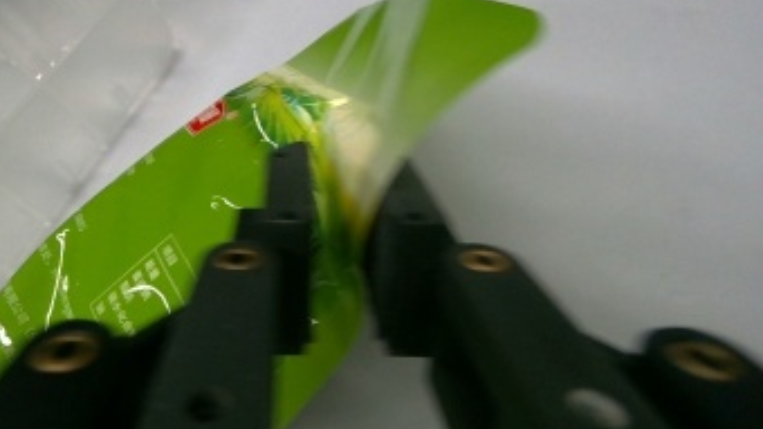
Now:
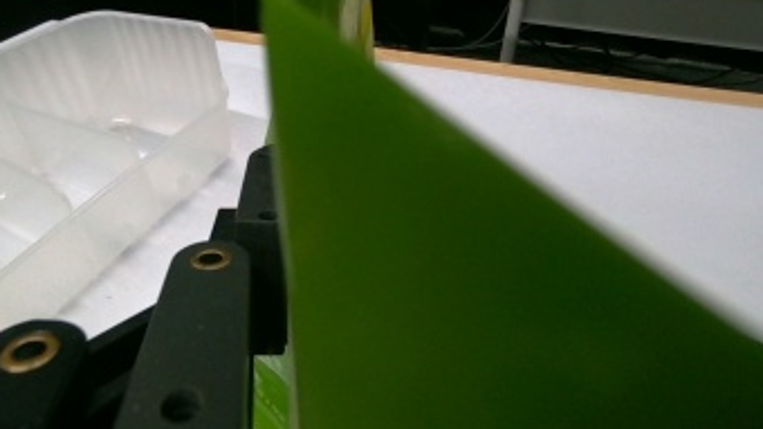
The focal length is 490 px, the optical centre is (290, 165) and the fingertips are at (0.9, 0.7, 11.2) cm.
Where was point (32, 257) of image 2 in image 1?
out of view
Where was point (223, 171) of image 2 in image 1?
[173, 69]
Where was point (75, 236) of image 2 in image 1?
out of view
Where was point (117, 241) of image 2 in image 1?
[56, 181]
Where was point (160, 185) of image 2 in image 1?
[85, 105]
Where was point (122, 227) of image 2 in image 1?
[53, 165]
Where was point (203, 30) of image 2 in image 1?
out of view
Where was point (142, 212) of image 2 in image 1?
[75, 142]
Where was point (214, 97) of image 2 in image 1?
out of view
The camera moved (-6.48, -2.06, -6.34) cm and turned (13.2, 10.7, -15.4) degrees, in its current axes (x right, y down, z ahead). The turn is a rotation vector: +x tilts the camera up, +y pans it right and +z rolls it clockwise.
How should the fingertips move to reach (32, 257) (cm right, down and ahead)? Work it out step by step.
Same point in image 1: out of view, so can't triangulate
Depth by eye ≈ 22.3 cm
Right of the camera ≈ -11.9 cm
Down from the camera ≈ 4.2 cm
From the fingertips = (right, down, depth) - fingertips = (-11.9, 4.2, 22.3) - (0.9, 0.7, 11.2) = (-12.8, 3.5, 11.1) cm
Would closing now pinch that exact spot? no
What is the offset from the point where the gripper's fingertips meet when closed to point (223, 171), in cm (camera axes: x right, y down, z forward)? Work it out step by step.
Same point in image 1: (173, 69)
Lens distortion: small
Corrected for the turn = (173, 69) rotated by (-13.2, -10.7, 15.4) degrees = (92, 139)
Disparity in x = 92 - 223 = -131 px
Pixels from centre = 92 - 290 = -198 px
Depth = (focal length × move right - pixels from centre × move ahead) / disparity = (490 × (-6.48) - (-198) × (-6.34)) / (-131) = (-3175.2 - 1255.32) / (-131) = -4430.52 / (-131) = 33.8 cm
Right of the camera = (x - centre x) × depth / focal length = (223 - 290) × 33.8 / 490 = -4.6 cm
Down from the camera = (y - centre y) × depth / focal length = (171 - 165) × 33.8 / 490 = 0.4 cm
From the fingertips = (right, down, depth) - fingertips = (-4.6, 0.4, 33.8) - (0.9, 0.7, 11.2) = (-5.5, -0.3, 22.6) cm
Would closing now pinch that exact spot? no
